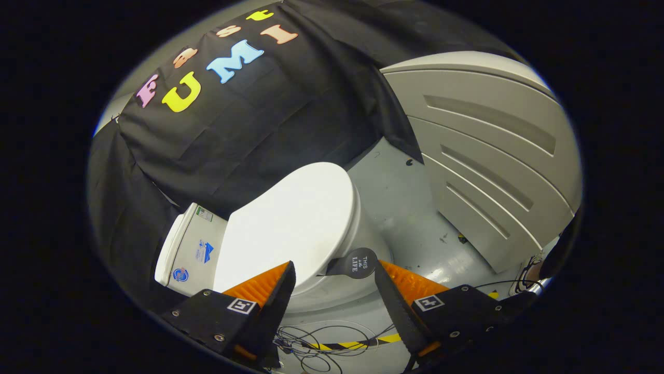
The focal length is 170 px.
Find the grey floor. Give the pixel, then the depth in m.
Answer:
[410, 217], 0.597 m

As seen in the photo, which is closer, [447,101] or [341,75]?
[447,101]

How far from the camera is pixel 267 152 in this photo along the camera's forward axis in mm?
985

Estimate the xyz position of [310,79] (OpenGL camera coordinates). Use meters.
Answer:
(-0.162, 0.808, -0.813)

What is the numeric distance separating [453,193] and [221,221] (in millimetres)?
695

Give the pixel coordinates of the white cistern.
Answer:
(190, 250)

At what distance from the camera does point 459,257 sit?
387mm

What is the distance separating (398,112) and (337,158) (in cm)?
53.6

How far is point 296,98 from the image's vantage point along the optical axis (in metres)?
0.863

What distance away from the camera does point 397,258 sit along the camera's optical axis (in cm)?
52.3

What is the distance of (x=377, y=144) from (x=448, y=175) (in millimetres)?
842

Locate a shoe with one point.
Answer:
(529,272)

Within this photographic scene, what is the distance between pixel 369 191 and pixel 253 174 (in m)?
0.752

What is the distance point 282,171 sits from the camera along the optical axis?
108.0 cm

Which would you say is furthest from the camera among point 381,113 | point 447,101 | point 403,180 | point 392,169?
point 381,113

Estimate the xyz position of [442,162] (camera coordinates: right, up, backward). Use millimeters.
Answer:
(224, 77, -306)

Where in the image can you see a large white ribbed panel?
[482,161]

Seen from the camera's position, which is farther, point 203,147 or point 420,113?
point 203,147

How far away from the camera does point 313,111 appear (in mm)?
935

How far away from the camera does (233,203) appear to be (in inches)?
41.51

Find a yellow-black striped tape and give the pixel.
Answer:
(358, 344)

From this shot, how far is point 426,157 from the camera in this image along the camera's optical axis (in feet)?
1.189
